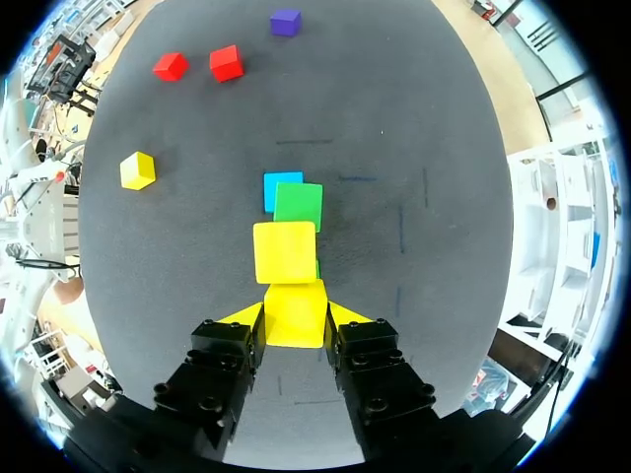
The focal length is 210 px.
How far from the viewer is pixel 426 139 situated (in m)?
0.18

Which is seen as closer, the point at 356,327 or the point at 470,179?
the point at 356,327

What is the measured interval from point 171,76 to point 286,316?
0.29 m

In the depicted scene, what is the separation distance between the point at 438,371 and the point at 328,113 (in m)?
0.35

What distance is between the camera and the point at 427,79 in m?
0.18

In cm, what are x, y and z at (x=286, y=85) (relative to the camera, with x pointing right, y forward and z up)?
(-1.6, 18.1, 15.2)

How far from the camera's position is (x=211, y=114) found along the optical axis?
0.599 ft

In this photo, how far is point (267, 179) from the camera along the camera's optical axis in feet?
0.52

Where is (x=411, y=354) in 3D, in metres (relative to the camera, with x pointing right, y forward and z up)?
(0.132, 0.192, -0.151)

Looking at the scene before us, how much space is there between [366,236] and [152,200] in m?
0.23

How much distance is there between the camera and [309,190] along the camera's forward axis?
0.13m

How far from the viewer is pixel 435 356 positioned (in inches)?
7.60

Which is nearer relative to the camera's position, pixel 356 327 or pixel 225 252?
pixel 356 327

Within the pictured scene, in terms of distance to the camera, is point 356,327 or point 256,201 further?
point 256,201

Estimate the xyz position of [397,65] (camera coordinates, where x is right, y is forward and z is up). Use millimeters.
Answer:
(118, 177, 203)

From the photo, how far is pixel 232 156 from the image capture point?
185 millimetres

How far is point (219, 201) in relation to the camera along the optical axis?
186mm

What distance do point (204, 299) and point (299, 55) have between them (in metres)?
0.29

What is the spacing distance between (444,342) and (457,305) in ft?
0.17

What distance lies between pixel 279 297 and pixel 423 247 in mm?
163

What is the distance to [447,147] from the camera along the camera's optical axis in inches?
7.14
